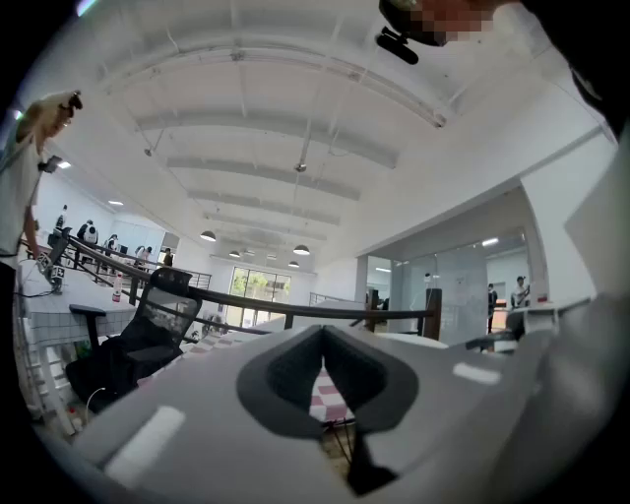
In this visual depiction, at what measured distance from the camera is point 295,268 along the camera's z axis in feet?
20.02

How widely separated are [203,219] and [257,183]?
3.07m

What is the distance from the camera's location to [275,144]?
246.9 cm

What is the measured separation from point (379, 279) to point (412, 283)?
41.52 inches

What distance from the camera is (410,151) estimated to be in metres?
1.97

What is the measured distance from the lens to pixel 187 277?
2.575ft

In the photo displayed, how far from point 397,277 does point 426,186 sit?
3.33 m

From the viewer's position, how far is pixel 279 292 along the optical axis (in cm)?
565.8

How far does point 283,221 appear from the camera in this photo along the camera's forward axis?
5094 millimetres

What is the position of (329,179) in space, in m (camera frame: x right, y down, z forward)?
(0.243, -1.733, 3.316)

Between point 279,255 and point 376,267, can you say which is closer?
point 376,267

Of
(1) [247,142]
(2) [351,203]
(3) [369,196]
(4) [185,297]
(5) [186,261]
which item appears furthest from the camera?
(5) [186,261]

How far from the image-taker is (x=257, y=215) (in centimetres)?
478.4

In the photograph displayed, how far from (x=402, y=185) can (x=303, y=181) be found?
7.163 ft

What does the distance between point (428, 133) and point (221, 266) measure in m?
7.23

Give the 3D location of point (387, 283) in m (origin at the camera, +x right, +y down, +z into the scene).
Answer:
(2.267, 1.010, 4.643)

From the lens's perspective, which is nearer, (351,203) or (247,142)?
(247,142)

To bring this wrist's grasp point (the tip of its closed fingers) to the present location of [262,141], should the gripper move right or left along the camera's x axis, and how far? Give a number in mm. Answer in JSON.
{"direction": "left", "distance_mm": 1109}

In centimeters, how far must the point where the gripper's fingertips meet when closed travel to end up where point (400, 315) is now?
154.7

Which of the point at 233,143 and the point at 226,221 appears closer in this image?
the point at 233,143

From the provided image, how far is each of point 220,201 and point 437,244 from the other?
617.2 cm

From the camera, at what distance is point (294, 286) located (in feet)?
19.22

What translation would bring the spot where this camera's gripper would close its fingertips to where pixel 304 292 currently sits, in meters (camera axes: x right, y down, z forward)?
(-0.583, 1.567, 5.743)

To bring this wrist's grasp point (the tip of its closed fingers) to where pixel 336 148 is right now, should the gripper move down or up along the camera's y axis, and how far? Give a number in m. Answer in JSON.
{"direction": "up", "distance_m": 1.867}

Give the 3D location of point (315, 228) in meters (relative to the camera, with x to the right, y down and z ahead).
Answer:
(-0.125, -0.855, 5.287)

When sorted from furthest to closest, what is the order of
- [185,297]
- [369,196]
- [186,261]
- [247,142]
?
1. [186,261]
2. [369,196]
3. [247,142]
4. [185,297]

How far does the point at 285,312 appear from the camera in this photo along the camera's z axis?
102.9cm
